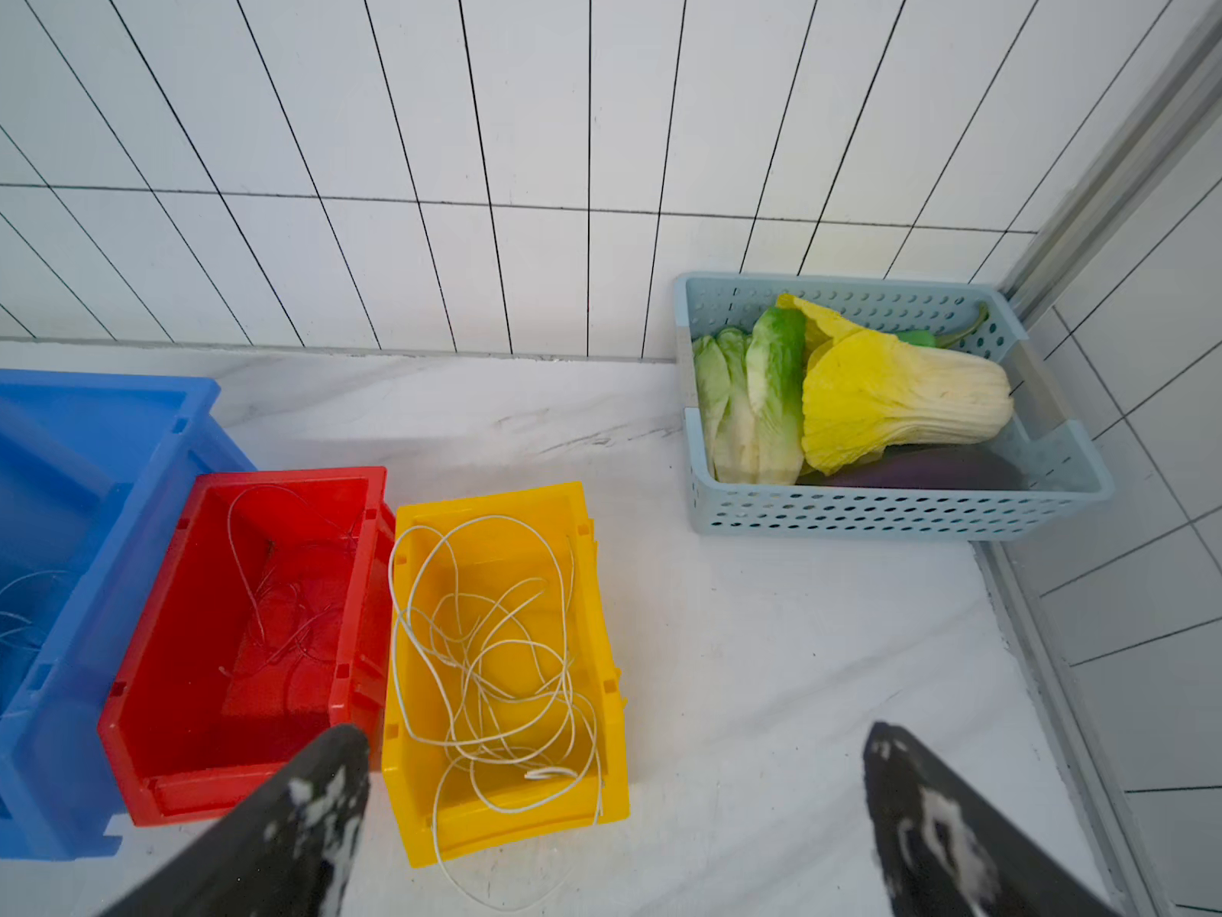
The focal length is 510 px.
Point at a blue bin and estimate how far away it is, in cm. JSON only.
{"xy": [53, 466], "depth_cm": 36.8}
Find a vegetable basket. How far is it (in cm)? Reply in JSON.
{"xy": [1067, 479], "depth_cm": 37.8}
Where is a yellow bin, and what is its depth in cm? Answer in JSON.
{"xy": [502, 555], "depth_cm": 38.7}
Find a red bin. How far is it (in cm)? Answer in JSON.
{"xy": [257, 654], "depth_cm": 34.9}
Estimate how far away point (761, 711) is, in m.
0.347
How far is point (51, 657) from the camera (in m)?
0.241
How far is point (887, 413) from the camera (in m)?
0.391
